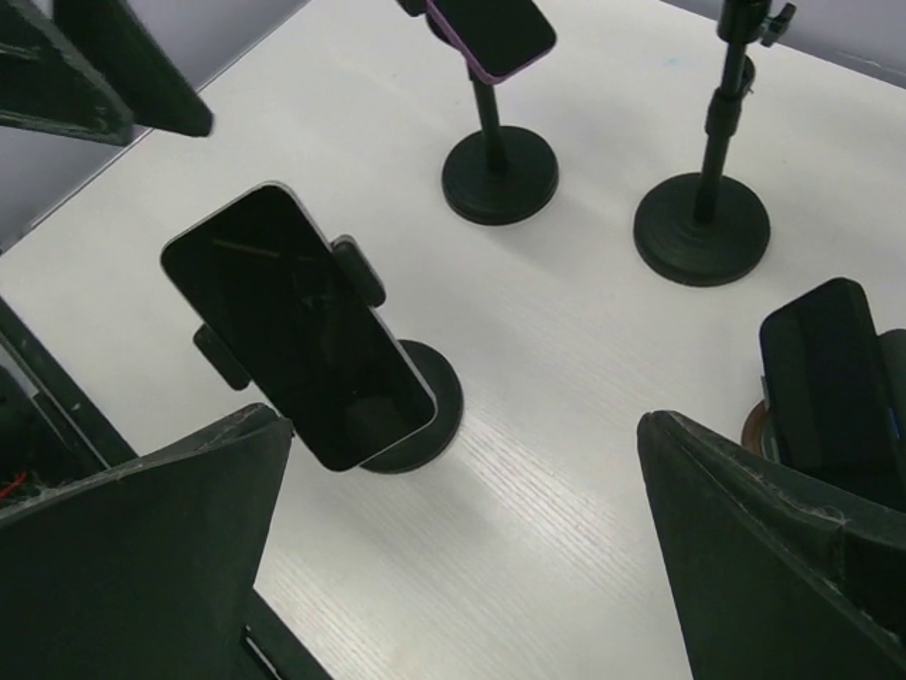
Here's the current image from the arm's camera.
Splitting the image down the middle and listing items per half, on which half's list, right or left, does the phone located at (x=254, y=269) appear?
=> left
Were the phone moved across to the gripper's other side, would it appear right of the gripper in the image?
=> yes
